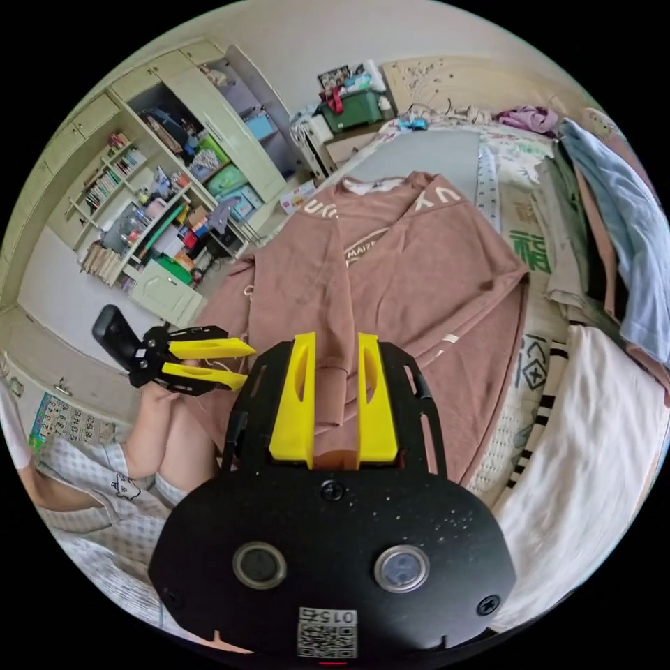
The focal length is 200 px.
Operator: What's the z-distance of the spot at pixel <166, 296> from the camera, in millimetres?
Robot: 1704mm or so.
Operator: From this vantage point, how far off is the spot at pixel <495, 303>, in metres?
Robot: It's 0.216m away.
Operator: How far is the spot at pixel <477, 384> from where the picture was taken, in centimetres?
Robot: Roughly 19.8cm from the viewpoint.
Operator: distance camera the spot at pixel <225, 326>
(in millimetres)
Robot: 457mm from the camera.
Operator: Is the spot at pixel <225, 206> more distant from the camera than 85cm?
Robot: yes
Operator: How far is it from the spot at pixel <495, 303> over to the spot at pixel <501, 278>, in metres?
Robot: Straight line: 0.044m.
